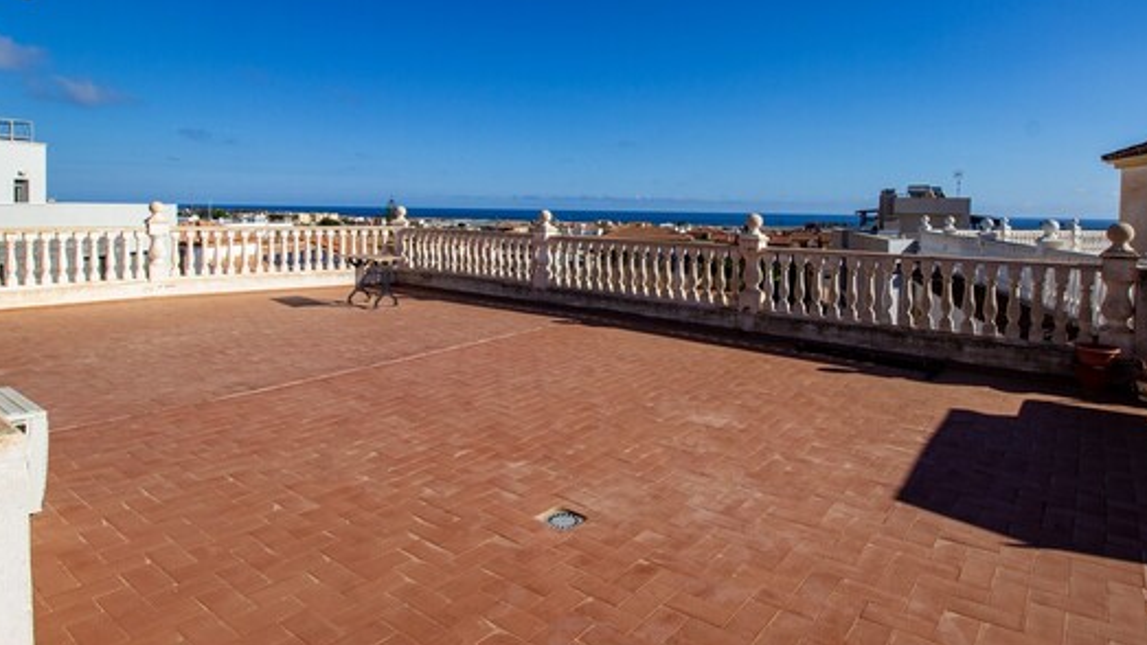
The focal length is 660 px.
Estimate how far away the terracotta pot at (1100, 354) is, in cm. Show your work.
Opposite edges: (1074, 349), (1119, 358)
True size: about 40.1 cm
Size in the image = sqrt((1119 - 1074)^2 + (358 - 349)^2) = 46 px
Distance = focal length * true size / size in the image = 660 * 40.1 / 46 = 575.3 cm
